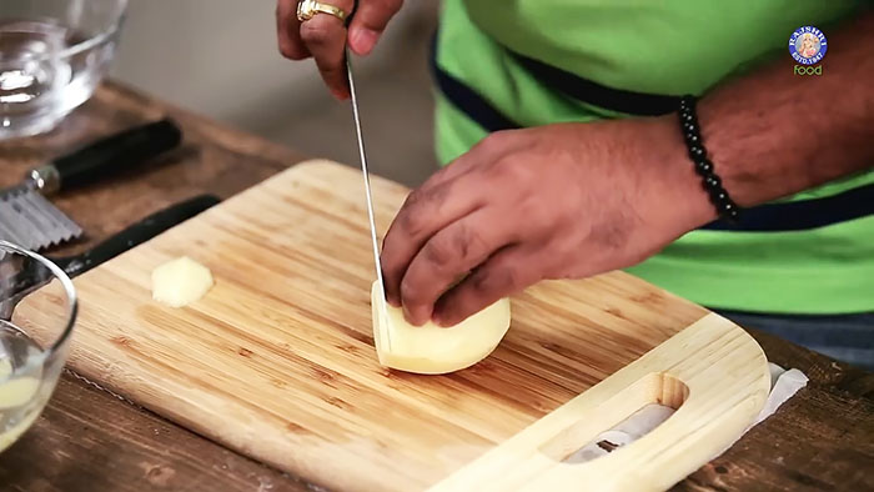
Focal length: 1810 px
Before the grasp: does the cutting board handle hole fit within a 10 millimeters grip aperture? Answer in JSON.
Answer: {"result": false}
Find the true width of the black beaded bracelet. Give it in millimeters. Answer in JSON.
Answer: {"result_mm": 7}
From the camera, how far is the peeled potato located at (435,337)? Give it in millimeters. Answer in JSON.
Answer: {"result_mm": 936}
